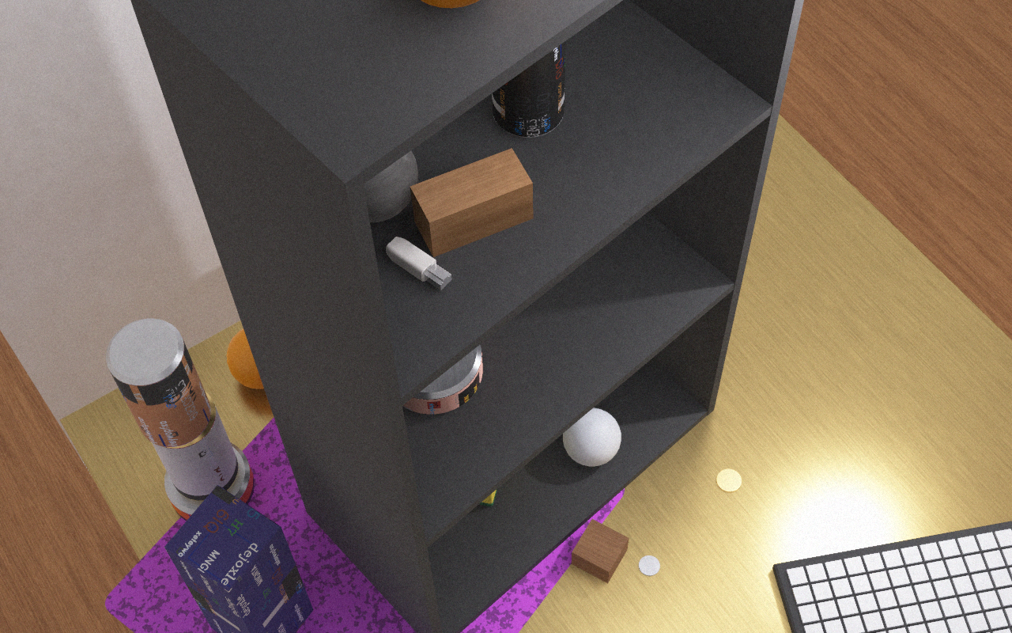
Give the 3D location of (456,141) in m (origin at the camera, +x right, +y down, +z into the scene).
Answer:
(-0.036, -0.129, 1.029)

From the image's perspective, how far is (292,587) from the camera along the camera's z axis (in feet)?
4.179

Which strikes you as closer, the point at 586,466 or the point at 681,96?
the point at 681,96

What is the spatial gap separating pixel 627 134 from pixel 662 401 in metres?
0.483

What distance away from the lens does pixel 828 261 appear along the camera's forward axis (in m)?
1.553

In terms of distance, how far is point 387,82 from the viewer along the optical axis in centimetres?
74.5

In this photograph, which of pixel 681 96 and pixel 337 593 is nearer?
pixel 681 96

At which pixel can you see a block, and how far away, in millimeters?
[472, 202], 948 millimeters

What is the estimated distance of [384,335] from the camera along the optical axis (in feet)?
2.766

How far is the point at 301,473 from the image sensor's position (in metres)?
1.295

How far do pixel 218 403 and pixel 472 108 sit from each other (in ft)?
1.863

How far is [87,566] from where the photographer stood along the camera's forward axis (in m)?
2.267

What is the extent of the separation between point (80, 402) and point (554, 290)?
0.872 m

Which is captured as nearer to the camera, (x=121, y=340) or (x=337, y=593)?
(x=121, y=340)

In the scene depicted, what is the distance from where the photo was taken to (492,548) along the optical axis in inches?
53.91

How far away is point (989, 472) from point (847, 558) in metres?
0.185

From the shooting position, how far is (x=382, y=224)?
990mm

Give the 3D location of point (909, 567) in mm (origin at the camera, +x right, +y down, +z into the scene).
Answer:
(387, 241, 1343)
